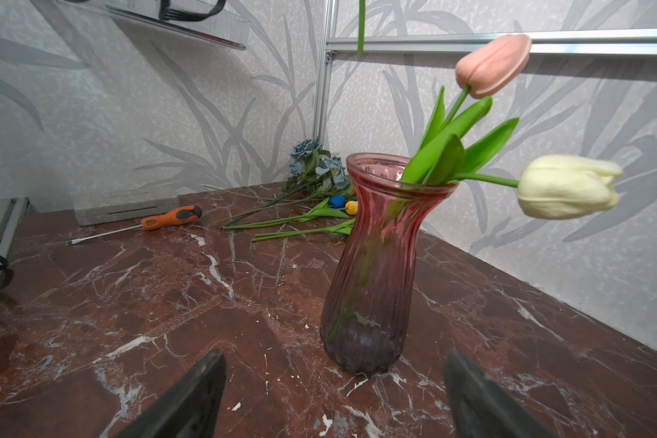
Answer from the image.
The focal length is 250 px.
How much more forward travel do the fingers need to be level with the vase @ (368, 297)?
About 4.7 inches
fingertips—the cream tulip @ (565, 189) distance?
About 5.9 inches
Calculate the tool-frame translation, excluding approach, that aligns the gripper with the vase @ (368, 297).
Right 1.5 inches, down 3.2 inches
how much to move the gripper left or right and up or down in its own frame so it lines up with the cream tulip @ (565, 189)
Right 5.0 inches, up 1.7 inches
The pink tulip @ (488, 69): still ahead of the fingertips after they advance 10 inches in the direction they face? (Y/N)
N
